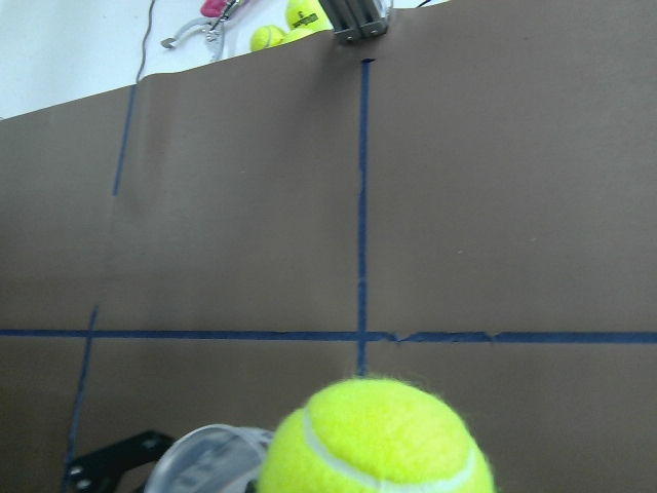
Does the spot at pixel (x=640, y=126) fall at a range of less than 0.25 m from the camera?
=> no
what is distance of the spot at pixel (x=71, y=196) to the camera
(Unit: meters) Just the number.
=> 0.762
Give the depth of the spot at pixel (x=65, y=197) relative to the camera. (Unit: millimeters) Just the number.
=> 768
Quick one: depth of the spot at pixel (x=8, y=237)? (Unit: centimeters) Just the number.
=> 79.9
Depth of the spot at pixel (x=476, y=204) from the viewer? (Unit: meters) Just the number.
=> 0.491
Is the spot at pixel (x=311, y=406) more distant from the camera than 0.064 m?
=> yes
